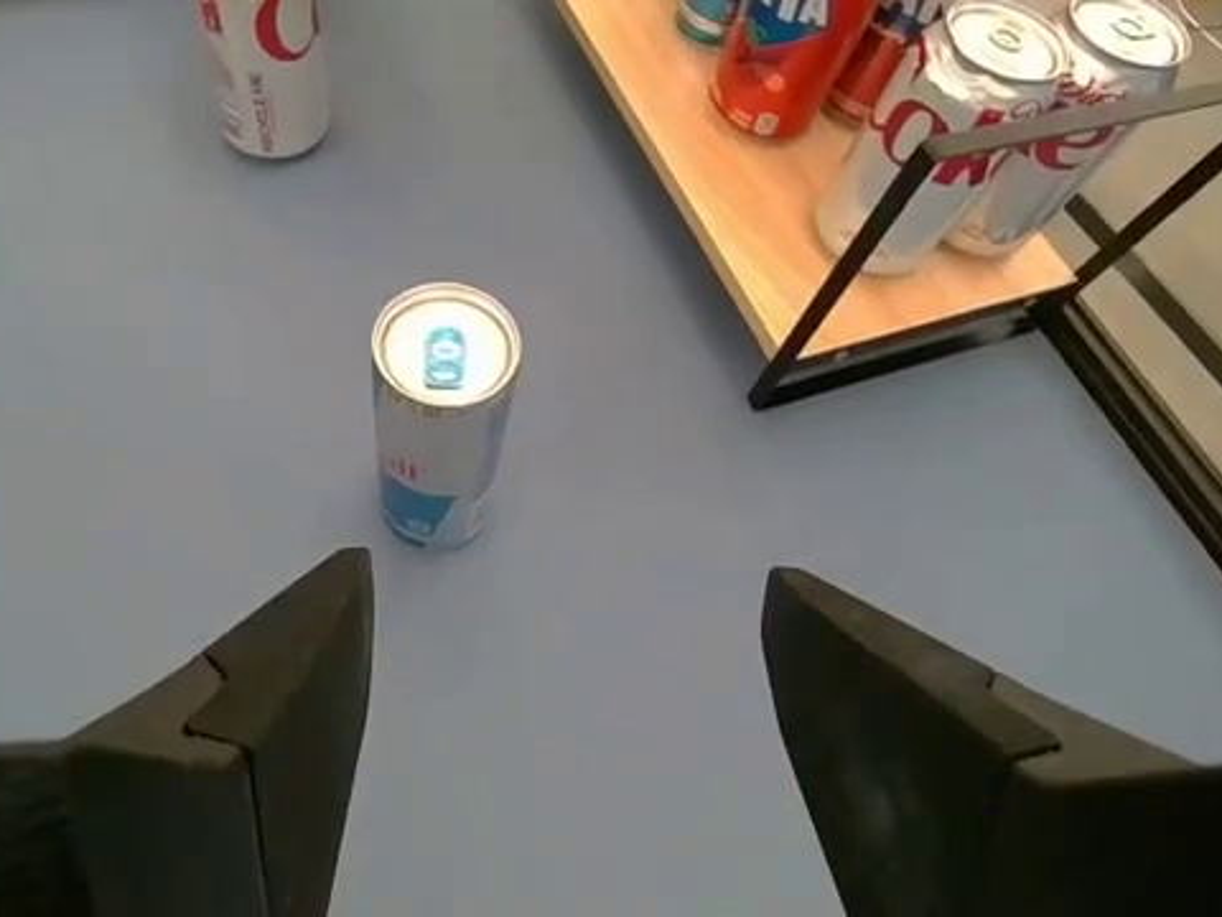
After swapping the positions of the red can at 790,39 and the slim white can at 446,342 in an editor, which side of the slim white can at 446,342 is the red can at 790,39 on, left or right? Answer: Left.
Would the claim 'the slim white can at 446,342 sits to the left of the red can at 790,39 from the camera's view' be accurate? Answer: Yes.
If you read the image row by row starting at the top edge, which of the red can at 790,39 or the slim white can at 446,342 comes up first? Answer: The red can.
